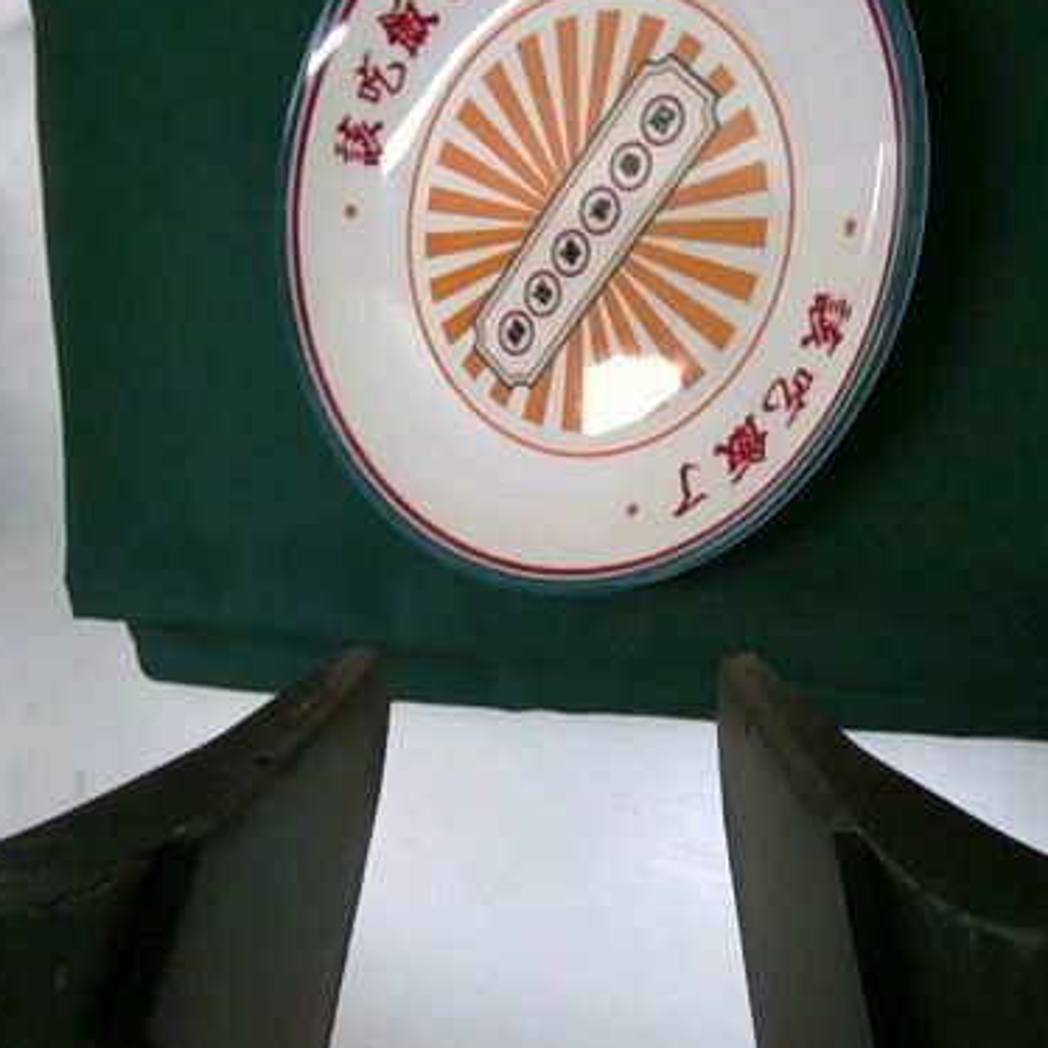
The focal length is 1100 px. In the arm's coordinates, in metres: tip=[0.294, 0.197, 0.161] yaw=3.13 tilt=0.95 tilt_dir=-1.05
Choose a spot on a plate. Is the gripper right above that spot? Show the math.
Plate: pixel (609, 222)
Spot straight below the gripper: (909, 574)
Gap right in the picture: about -0.081 m
Gap up in the picture: about 0.089 m
Picture right, in the arm's axes = (cos(yaw), sin(yaw)) = (cos(3.13), sin(3.13)) = (-1.000, 0.012)
Picture up, in the arm's axes = (-sin(yaw), cos(yaw)) = (-0.012, -1.000)
Move = gap right * picture right + gap up * picture up = -0.081 * (-1.000, 0.012) + 0.089 * (-0.012, -1.000) = (0.080, -0.090) m
New position = tip + move = (0.294, 0.197) + (0.080, -0.090) = (0.374, 0.107) m
Distance to move = sqrt(0.080^2 + (-0.090)^2) = 0.120 m
Lined up (within 0.02 m)? 0.120 >= 0.02, so no
